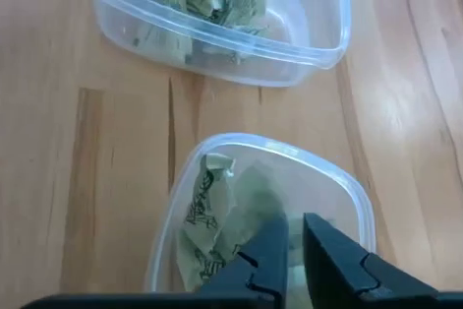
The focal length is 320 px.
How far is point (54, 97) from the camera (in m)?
0.153
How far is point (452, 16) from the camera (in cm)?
33.9
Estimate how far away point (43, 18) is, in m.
0.162
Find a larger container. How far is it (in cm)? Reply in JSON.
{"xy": [291, 20], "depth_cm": 22.7}
